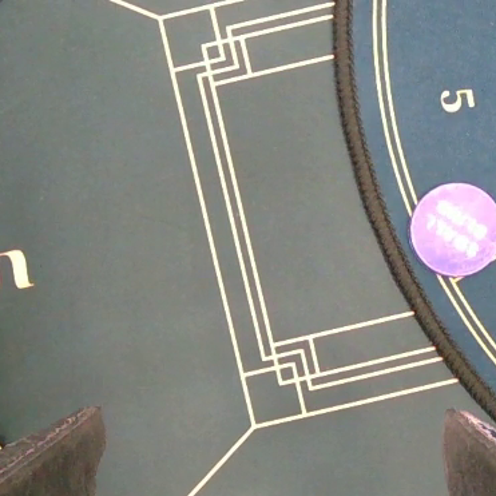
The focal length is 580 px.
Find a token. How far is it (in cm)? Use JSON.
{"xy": [457, 219], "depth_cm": 29.2}
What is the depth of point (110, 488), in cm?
30.6
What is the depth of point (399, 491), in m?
0.30
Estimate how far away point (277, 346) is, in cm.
30.2
